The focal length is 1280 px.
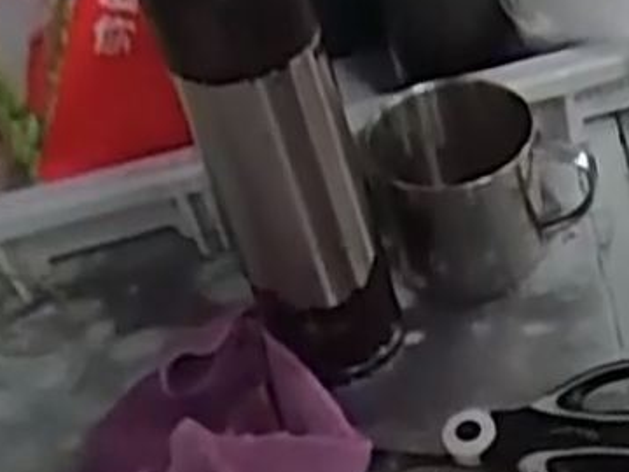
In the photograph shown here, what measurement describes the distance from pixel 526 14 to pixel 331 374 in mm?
218

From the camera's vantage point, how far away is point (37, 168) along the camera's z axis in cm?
70.9

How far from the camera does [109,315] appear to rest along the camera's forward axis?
2.385 ft

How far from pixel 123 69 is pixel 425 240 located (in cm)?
17.9

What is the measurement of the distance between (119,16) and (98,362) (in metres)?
0.177

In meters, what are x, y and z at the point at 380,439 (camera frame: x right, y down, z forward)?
(0.030, 0.094, 0.590)

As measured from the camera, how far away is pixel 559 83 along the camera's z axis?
0.675m

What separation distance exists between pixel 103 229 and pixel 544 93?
0.829 feet

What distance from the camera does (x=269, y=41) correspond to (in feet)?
1.690

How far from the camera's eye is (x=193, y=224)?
73.1 cm

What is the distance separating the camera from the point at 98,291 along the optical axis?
0.741m

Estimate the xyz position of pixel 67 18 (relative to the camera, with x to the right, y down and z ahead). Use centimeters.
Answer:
(-12.0, -10.7, 68.7)

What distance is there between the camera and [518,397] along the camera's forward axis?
0.582m

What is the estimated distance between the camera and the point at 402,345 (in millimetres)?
639

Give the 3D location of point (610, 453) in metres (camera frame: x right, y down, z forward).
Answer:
(0.128, 0.095, 0.543)

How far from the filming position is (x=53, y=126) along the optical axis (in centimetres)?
69.5
